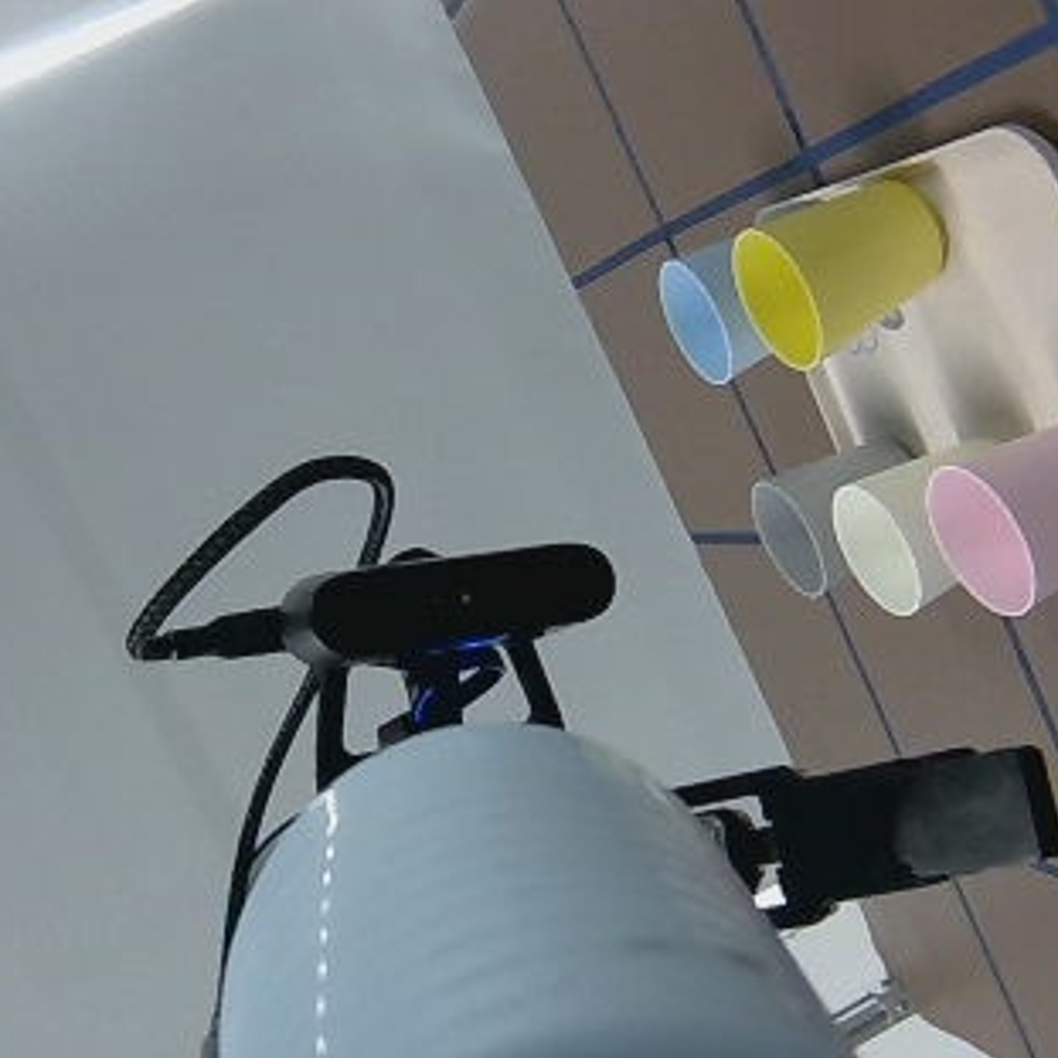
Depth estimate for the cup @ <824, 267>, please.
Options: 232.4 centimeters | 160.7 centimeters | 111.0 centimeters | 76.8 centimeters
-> 76.8 centimeters
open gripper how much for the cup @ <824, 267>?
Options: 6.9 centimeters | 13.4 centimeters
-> 6.9 centimeters
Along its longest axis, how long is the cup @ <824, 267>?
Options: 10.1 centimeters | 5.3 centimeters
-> 10.1 centimeters
